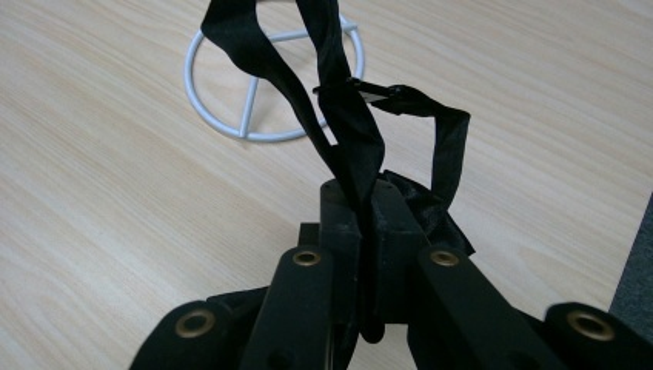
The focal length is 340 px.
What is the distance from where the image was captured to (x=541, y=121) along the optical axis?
236 mm

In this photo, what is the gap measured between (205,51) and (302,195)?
143 millimetres

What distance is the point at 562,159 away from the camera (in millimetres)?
227

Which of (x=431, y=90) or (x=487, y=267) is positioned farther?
(x=431, y=90)

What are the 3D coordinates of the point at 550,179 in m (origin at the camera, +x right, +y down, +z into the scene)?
(0.151, -0.004, 0.223)

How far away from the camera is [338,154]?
92mm

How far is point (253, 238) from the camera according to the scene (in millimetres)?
216

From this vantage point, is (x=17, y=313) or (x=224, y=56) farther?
(x=224, y=56)

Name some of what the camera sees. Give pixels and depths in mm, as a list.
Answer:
- black strap (350, 116): 91 mm

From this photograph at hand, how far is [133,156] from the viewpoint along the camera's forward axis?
0.777 ft

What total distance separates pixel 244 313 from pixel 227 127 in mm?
191

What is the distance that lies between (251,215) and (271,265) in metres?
0.036

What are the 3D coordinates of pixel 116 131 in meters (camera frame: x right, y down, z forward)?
(-0.153, -0.040, 0.244)

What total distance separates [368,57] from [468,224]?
0.144 metres

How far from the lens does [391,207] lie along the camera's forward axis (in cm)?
8.9

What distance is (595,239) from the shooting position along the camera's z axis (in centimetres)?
20.9

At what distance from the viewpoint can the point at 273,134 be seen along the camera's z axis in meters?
0.234

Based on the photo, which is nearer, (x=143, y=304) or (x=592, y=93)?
(x=143, y=304)
